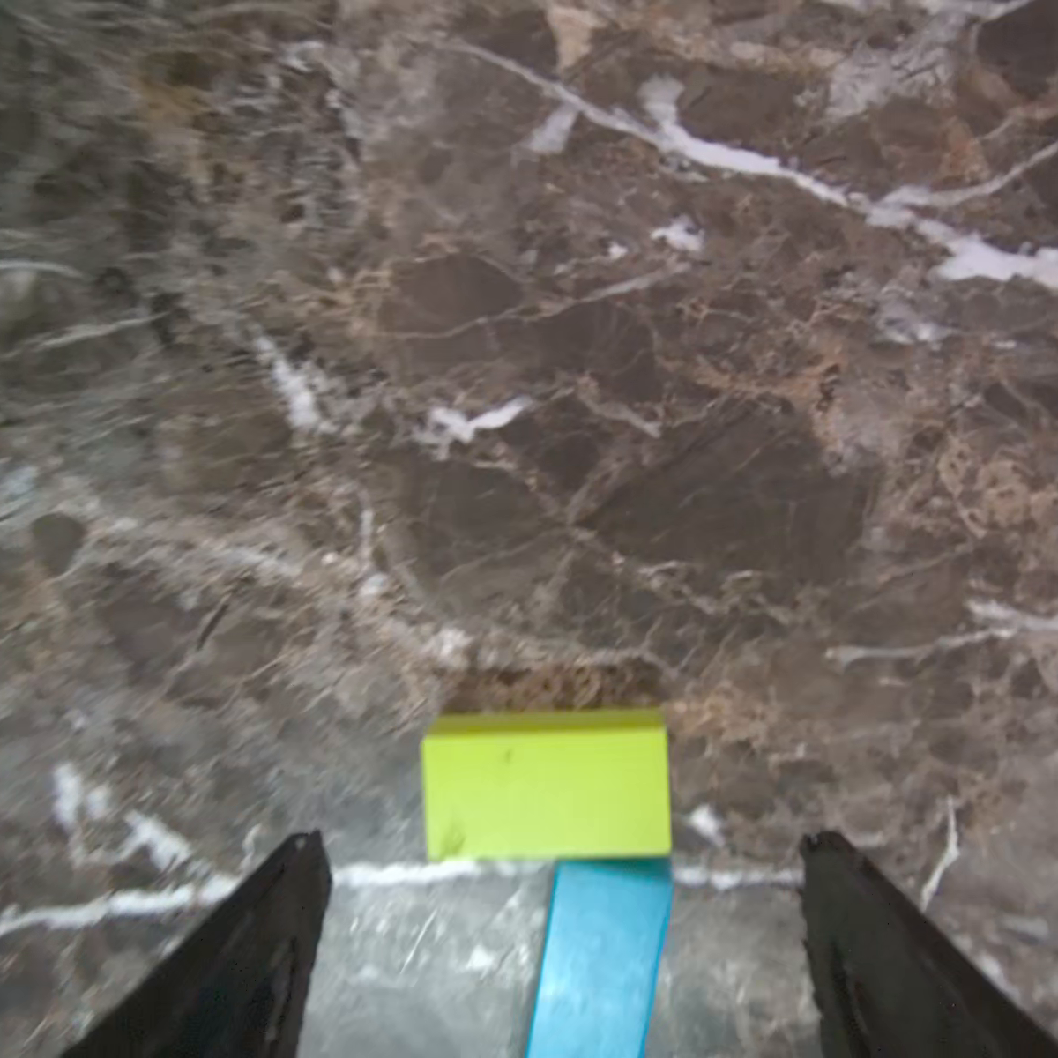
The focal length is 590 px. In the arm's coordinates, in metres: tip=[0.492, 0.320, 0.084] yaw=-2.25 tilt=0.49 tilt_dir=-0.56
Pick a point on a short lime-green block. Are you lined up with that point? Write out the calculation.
Short lime-green block: at (540, 784)
Going straight down, the gripper lands at: (575, 757)
Gap right in the picture ≈ -0.009 m
Gap up in the picture ≈ -0.007 m
Picture right, in the arm's axes = (cos(yaw), sin(yaw)) = (cos(-2.25), sin(-2.25)) = (-0.628, -0.778)
Picture up, in the arm's axes = (-sin(yaw), cos(yaw)) = (0.778, -0.628)
Move = gap right × picture right + gap up × picture up = -0.009 × (-0.628, -0.778) + (-0.007) × (0.778, -0.628) = (0.000, 0.011) m
New position = tip + move = (0.492, 0.320) + (0.000, 0.011) = (0.492, 0.331) m
Length of the move = √(0.000² + 0.011²) = 0.011 m
Lined up (within 0.02 m)? 0.011 < 0.02, so yes
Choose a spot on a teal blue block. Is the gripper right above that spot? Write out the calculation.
Teal blue block: at (609, 912)
Going straight down, the gripper lands at: (575, 757)
Gap right in the picture ≈ 0.008 m
Gap up in the picture ≈ -0.036 m
Picture right, in the arm's axes = (cos(yaw), sin(yaw)) = (cos(-2.25), sin(-2.25)) = (-0.628, -0.778)
Picture up, in the arm's axes = (-sin(yaw), cos(yaw)) = (0.778, -0.628)
Move = gap right × picture right + gap up × picture up = 0.008 × (-0.628, -0.778) + (-0.036) × (0.778, -0.628) = (-0.033, 0.016) m
New position = tip + move = (0.492, 0.320) + (-0.033, 0.016) = (0.459, 0.336) m
Length of the move = √((-0.033)² + 0.016²) = 0.037 m
Lined up (within 0.02 m)? 0.037 ≥ 0.02, so no
